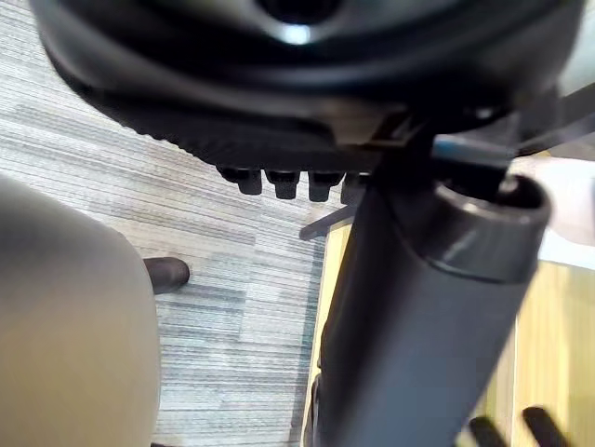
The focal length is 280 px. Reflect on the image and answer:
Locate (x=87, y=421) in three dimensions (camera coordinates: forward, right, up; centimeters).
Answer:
(13.7, -11.3, -9.3)

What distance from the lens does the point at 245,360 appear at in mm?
546

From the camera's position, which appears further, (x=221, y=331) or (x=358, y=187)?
(x=221, y=331)

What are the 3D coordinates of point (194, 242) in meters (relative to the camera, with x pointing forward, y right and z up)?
(0.530, -0.223, -0.008)

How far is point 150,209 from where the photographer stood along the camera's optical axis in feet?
1.656

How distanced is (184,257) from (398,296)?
542 mm

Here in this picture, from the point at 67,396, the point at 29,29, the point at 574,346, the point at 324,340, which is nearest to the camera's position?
the point at 324,340

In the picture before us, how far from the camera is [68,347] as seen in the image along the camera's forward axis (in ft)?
0.448

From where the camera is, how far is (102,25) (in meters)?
0.037

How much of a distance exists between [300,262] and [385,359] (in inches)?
22.37

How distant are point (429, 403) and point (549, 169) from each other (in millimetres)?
219

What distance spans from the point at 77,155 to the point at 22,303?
466mm

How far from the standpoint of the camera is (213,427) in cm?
51.1

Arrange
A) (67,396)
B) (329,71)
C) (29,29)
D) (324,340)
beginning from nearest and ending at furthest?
(329,71)
(324,340)
(67,396)
(29,29)

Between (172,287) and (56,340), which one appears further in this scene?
(172,287)

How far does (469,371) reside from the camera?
44 mm

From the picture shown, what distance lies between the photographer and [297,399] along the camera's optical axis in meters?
0.578

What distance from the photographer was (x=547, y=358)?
20.9cm

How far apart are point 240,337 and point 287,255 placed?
190 millimetres

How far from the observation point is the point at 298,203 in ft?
2.045

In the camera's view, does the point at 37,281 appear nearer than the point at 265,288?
Yes

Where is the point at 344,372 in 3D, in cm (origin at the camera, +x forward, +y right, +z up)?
(5.3, 0.6, -2.6)

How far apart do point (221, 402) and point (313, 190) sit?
1.822ft
